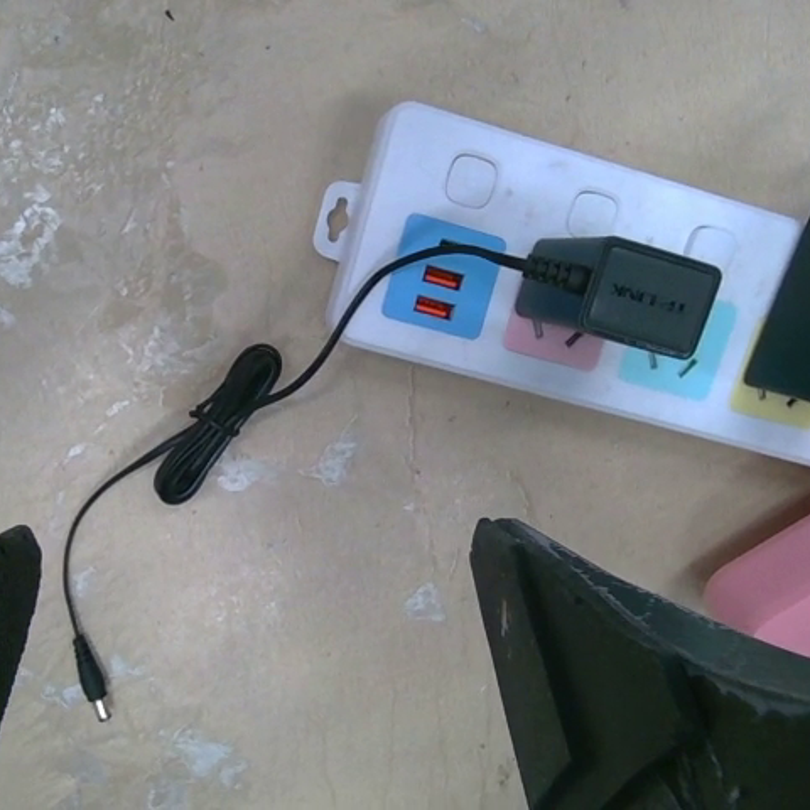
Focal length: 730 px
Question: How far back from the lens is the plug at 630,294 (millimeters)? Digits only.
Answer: 189

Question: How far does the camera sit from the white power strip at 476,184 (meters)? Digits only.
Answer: 0.23

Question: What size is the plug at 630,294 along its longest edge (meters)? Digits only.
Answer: 0.05

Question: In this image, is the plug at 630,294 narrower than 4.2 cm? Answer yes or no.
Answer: Yes.

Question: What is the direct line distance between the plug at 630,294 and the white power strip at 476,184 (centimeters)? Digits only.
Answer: 7

